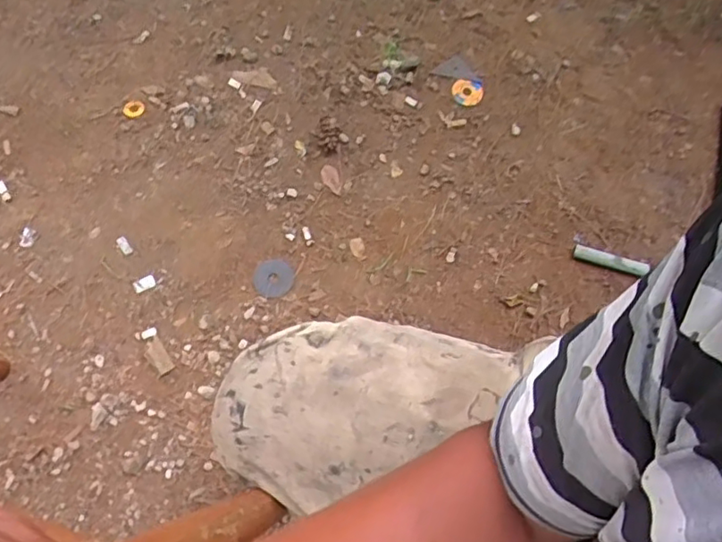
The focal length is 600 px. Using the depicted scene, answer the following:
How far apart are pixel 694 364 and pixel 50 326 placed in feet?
2.808

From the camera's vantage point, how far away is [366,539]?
293 mm

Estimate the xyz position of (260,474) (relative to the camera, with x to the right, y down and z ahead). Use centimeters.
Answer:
(-8.9, 18.0, 53.3)

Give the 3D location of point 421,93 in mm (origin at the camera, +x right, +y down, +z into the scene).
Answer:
(102, -300, 1021)

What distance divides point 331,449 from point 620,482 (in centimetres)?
28.4

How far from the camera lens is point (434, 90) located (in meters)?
1.039

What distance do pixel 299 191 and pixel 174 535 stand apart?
2.138 ft

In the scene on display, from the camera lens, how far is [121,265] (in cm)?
89.7

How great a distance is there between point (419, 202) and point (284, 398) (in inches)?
20.54

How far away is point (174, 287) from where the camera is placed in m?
0.889

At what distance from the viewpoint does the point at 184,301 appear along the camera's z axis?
88.5 centimetres

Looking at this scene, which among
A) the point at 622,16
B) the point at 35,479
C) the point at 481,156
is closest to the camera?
the point at 35,479

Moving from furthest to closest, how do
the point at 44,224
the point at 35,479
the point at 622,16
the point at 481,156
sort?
1. the point at 622,16
2. the point at 481,156
3. the point at 44,224
4. the point at 35,479

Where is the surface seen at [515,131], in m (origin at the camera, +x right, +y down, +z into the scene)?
(0.263, -0.239, 1.031)

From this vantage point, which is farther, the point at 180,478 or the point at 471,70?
the point at 471,70

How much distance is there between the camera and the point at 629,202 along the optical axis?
3.295ft

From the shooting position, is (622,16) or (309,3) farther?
(622,16)

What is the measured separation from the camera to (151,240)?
2.982 feet

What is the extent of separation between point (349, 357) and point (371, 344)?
22mm

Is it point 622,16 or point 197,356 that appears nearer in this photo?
point 197,356

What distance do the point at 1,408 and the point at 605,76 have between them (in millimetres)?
1129

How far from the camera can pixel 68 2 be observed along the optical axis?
3.458ft

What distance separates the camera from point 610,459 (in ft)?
0.868
